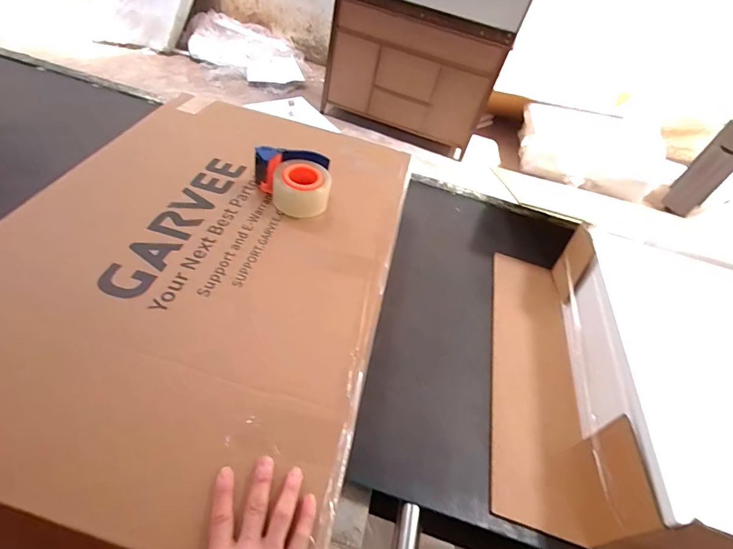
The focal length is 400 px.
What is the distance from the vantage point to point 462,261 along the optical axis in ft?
3.21

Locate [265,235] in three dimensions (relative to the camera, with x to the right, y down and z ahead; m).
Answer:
(-0.175, -0.068, 0.667)

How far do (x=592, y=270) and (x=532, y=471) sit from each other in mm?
420

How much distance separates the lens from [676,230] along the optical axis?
1.57 meters

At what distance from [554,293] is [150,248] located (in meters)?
0.85

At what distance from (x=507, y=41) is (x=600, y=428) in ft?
7.18

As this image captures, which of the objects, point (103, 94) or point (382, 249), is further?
point (103, 94)

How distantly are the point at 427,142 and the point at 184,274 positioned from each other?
2440 millimetres

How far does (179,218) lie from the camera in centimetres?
64.8

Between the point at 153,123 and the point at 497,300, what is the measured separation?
834 mm

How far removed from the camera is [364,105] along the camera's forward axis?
8.867ft

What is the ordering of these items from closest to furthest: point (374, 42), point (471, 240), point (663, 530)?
point (663, 530) < point (471, 240) < point (374, 42)

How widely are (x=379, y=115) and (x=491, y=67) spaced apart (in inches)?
30.78

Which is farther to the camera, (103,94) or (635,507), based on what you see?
(103,94)

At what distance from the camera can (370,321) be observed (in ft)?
2.04

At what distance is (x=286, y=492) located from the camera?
41.8 centimetres

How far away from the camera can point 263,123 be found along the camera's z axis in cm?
88.0

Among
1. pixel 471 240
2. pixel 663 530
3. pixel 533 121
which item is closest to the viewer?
pixel 663 530

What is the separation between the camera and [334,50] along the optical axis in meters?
2.37

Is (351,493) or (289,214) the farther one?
(289,214)

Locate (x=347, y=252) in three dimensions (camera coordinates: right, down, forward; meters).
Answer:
(-0.034, -0.040, 0.673)

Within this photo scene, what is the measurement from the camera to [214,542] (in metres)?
0.38

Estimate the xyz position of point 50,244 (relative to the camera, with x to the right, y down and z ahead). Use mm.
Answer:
(-603, -59, 719)
